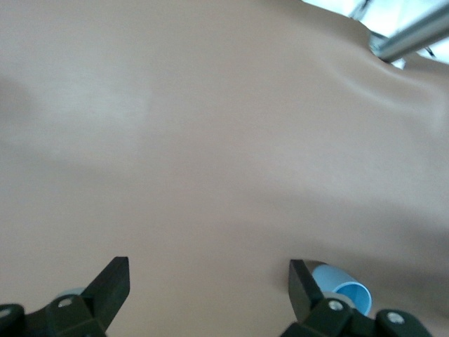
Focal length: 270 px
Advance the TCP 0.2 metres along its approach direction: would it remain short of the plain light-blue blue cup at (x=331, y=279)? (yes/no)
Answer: Yes.
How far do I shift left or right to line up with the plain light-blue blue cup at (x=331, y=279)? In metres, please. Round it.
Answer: 0.20 metres to the right.
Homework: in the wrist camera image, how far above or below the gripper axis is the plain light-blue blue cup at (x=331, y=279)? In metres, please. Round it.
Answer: 0.16 metres down.
